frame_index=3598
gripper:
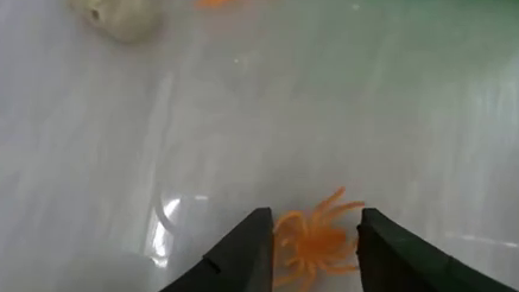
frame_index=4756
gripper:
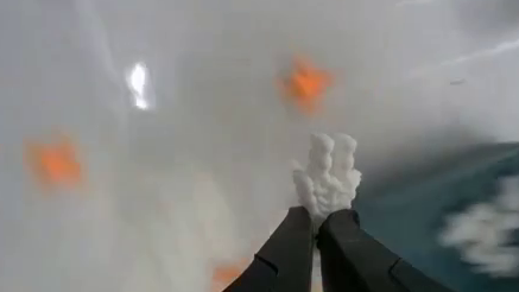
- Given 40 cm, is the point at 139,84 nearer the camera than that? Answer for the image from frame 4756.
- yep
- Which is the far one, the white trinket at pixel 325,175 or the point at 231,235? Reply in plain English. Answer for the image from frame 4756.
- the point at 231,235
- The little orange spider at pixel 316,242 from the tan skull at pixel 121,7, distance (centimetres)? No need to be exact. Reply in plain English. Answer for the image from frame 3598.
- That's roughly 9 cm.
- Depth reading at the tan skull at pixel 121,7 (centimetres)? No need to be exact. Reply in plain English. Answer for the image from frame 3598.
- Its depth is about 11 cm.
